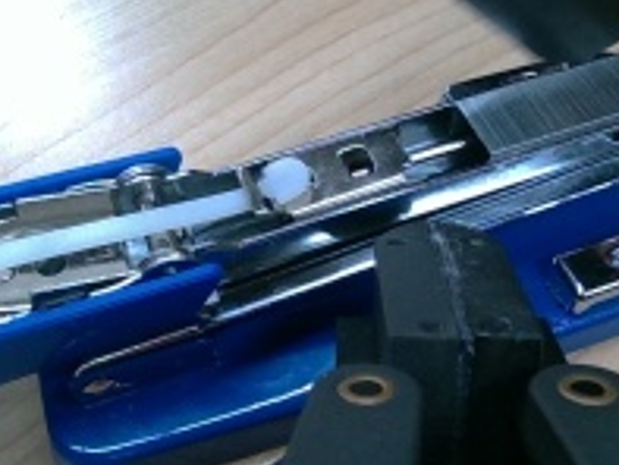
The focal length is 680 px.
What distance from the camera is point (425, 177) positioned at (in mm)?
104

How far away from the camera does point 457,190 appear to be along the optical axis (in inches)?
4.13

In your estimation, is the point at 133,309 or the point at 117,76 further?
the point at 117,76

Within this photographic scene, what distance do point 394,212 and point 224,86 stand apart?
0.075m

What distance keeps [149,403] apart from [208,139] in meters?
0.068

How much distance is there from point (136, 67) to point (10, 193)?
75mm

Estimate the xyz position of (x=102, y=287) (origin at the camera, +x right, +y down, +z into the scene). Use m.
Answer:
(-0.027, 0.007, 0.093)

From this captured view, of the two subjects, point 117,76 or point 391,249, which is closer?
point 391,249

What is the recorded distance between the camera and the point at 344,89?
16.2cm

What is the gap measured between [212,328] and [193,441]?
0.017 m

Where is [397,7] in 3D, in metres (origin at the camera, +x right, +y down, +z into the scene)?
(0.024, -0.059, 0.182)

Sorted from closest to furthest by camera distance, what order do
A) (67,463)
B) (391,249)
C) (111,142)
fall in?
(391,249) → (67,463) → (111,142)

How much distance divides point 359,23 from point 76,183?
0.327 feet

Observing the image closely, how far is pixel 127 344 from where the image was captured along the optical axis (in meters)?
0.099

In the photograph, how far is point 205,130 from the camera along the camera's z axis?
15.4 cm

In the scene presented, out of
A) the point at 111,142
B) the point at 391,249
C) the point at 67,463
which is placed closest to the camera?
the point at 391,249

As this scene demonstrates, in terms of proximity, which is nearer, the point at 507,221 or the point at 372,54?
the point at 507,221

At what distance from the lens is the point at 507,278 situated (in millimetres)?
70

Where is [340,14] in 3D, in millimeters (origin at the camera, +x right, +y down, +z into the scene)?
(9, -57, 180)

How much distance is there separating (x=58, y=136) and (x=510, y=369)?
12.3 centimetres

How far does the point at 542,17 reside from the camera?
0.274 ft

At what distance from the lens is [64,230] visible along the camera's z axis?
9.7cm

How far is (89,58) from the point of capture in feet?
0.557
